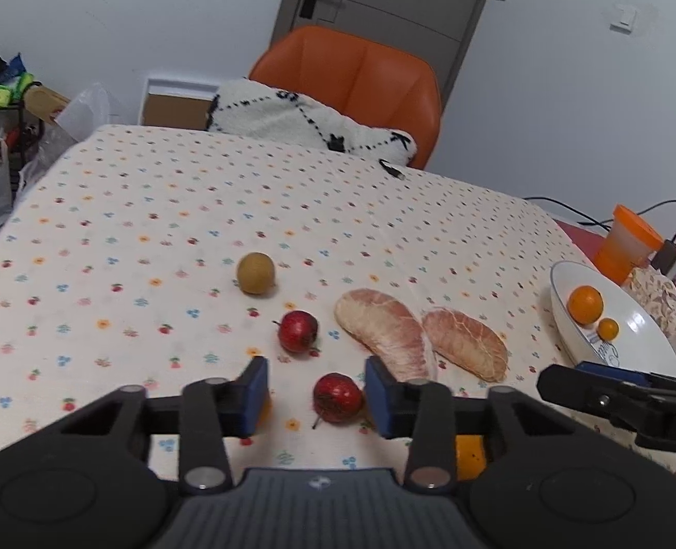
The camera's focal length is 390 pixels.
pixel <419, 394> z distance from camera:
10.2 centimeters
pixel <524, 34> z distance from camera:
118.1 centimeters
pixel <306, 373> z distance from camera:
21.0 centimeters
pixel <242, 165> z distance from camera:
39.2 centimeters
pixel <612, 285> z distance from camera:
37.4 centimeters
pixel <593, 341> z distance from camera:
32.3 centimeters
